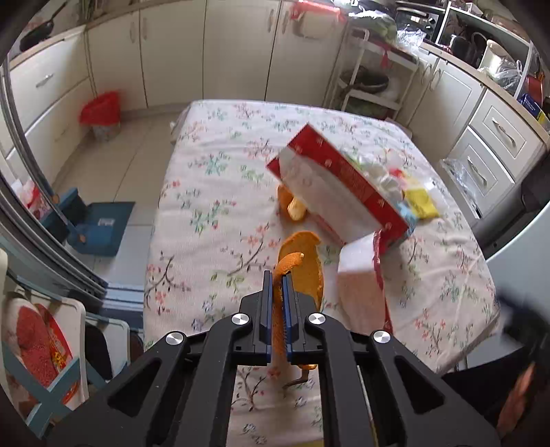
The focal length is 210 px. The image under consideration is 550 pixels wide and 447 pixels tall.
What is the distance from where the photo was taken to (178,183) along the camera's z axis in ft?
0.734

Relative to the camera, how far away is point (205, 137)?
10.98 inches

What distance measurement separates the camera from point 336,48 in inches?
32.38

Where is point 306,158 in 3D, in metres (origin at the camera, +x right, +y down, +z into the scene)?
(0.030, -0.060, 0.188)

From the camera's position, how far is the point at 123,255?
573mm

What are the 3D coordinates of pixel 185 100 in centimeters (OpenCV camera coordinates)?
(-51.7, -72.9, 101.8)

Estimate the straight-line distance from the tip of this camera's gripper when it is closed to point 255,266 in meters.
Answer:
0.058

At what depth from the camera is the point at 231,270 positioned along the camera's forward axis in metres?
0.180

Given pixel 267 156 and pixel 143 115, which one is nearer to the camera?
pixel 267 156

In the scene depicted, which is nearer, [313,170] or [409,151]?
[313,170]

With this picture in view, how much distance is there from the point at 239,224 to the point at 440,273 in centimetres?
25.9

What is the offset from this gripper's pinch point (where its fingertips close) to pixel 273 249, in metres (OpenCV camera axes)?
(0.000, -0.011, 0.069)

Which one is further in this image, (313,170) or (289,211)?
(289,211)

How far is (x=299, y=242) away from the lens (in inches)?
6.26

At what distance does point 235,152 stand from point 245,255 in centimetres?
15.1

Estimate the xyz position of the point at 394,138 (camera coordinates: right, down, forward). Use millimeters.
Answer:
(268, -189, 389)

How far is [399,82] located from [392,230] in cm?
121.2

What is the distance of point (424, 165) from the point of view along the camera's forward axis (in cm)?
35.2

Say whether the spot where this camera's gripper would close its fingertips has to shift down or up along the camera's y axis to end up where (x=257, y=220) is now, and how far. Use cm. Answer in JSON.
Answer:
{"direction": "up", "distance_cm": 3.8}

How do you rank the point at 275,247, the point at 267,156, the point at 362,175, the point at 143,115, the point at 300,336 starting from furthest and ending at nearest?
1. the point at 143,115
2. the point at 267,156
3. the point at 275,247
4. the point at 362,175
5. the point at 300,336

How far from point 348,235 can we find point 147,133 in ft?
3.874

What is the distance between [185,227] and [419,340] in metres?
0.268

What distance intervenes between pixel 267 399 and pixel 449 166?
39.33 inches

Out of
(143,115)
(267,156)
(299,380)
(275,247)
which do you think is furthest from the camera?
(143,115)

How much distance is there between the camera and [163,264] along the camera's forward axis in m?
0.169

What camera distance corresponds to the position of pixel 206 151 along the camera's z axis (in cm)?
26.3

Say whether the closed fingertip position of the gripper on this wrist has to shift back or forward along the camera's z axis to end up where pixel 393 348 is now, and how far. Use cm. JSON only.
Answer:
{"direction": "back", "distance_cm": 7.3}
